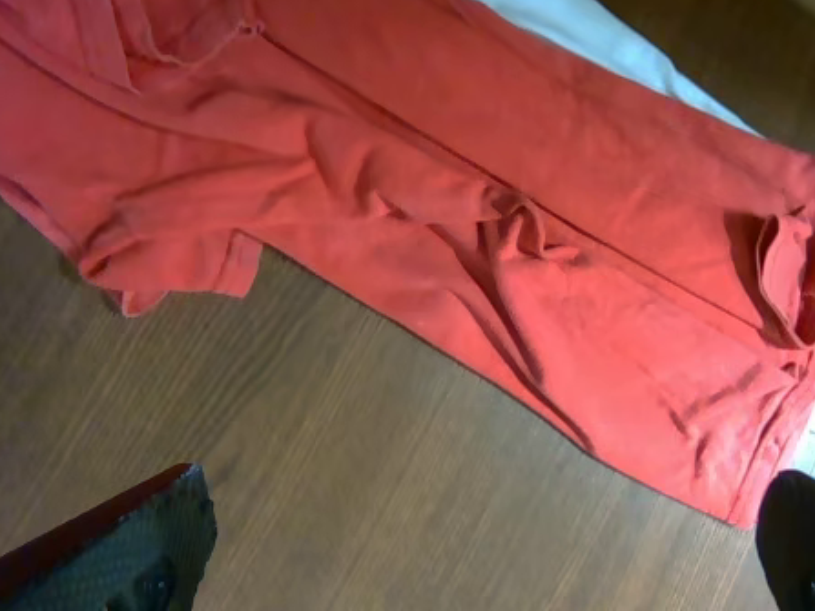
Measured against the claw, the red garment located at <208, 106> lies left.
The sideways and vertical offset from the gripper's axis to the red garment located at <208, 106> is 12.9 cm left and 3.1 cm up.
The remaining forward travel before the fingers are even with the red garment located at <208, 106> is 20.7 cm.
